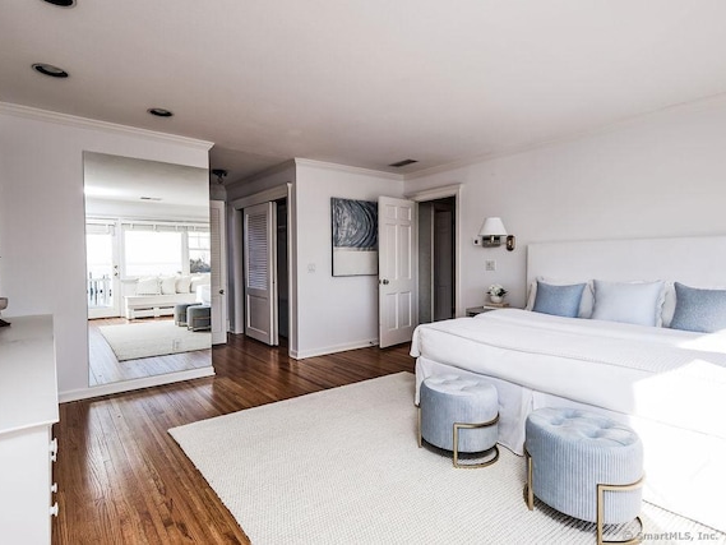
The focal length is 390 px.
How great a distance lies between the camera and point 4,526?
1107 millimetres

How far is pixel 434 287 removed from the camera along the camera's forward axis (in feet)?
21.6

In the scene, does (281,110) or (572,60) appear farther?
(281,110)

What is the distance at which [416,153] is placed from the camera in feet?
15.3

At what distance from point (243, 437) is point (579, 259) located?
345 centimetres

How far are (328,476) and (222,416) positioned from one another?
49.4 inches

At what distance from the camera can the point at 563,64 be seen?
260 centimetres

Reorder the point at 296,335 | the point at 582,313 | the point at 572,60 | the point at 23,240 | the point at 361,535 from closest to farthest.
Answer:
the point at 361,535, the point at 572,60, the point at 23,240, the point at 582,313, the point at 296,335

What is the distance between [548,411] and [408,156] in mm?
3449

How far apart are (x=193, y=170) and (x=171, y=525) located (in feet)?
11.0

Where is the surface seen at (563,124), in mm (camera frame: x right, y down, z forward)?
(1860, -1380, 3715)

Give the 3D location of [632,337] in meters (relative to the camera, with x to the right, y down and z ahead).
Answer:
(1.80, 0.44, 2.70)

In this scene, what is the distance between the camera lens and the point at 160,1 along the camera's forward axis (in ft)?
6.11

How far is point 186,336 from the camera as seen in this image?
13.7 feet

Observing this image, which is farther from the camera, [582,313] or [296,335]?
[296,335]

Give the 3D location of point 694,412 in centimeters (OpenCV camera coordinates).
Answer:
(153, 65, 187)

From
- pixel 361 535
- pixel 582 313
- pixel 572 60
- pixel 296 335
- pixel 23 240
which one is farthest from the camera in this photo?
pixel 296 335

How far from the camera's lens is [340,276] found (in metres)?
5.26

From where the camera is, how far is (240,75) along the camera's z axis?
2.64m

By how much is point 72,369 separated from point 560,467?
387cm

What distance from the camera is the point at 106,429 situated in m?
2.83

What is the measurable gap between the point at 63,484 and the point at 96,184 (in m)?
2.57

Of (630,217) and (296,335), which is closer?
(630,217)
